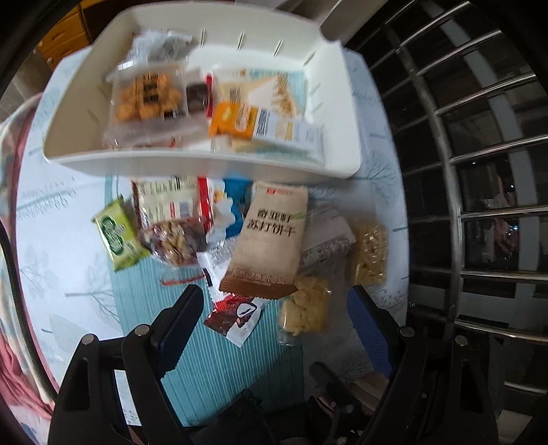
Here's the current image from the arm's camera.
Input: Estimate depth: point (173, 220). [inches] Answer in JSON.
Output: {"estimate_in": 7.6}
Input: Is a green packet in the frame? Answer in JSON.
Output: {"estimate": true}
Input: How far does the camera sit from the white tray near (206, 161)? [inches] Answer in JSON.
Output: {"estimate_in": 6.4}
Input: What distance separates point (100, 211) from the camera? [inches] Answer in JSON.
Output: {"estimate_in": 7.0}
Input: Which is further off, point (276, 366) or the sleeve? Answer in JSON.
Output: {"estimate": null}
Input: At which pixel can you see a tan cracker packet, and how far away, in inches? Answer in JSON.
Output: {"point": [271, 239], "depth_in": 7.6}
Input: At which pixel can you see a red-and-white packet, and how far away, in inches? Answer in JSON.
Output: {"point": [236, 316], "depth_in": 9.0}
